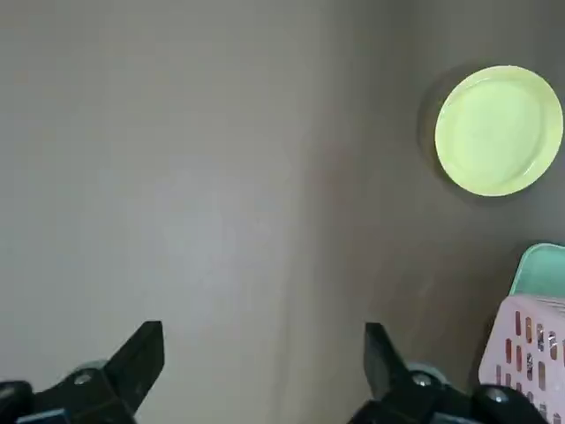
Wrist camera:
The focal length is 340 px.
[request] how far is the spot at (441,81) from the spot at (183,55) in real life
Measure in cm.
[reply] 38.2
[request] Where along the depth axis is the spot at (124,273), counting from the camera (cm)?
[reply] 54.7
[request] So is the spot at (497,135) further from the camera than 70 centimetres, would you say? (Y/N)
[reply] N.
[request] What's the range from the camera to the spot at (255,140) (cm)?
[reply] 51.6
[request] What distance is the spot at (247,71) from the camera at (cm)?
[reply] 50.0
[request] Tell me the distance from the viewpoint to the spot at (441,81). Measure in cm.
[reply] 50.2
